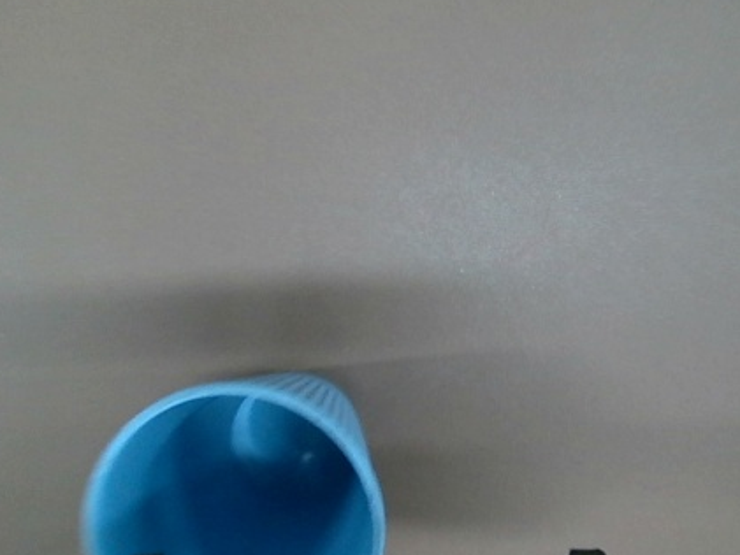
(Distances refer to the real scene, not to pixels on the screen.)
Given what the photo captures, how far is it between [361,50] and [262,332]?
123mm

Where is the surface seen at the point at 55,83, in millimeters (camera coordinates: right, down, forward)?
(-128, -79, 290)

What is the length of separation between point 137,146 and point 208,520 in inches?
6.02

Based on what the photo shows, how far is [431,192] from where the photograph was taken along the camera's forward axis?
28.3cm

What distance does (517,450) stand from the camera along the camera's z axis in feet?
0.929

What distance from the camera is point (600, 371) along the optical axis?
28.0 cm

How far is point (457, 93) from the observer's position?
0.281 meters

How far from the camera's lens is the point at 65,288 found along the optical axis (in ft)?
0.961

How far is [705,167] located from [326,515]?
211mm

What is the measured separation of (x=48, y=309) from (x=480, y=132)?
195mm

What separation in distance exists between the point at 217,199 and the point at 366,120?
0.229ft

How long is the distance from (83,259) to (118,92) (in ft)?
0.231

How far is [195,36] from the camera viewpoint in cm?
28.6

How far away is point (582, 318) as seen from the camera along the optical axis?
280 millimetres

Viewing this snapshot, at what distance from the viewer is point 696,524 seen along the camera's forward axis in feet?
0.916

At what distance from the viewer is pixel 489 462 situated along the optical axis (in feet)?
0.932

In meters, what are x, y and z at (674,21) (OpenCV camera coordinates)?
(0.124, -0.104, 0.274)

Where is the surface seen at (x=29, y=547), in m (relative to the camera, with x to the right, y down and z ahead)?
(-0.148, 0.117, 0.296)
